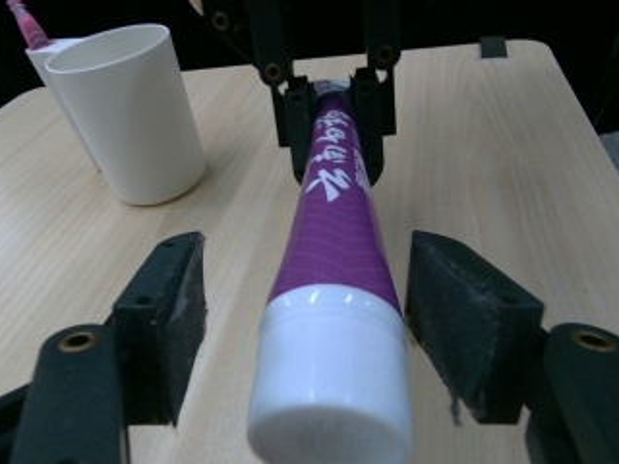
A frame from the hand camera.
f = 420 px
[request] Looking from the camera, should the label 'the cup @ x=115, y=82 is on the left of the white cap @ x=331, y=412' be rejected? Return JSON.
[reply] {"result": "no"}
[request] Which is nearer to bumping into the bottom border of the picture: the white cap @ x=331, y=412 or the cup @ x=115, y=82? Return JSON.
[reply] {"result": "the white cap"}
[request] If you rotated this photo by 180 degrees, would the cup @ x=115, y=82 be the lower of the two, compared with the white cap @ x=331, y=412? Return JSON.
[reply] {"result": "yes"}
[request] From the viewpoint of someone standing in front of the camera but facing away from the lens, on which side, right or left, does the cup @ x=115, y=82 sit relative to the white cap @ x=331, y=412? Return JSON.
[reply] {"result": "left"}
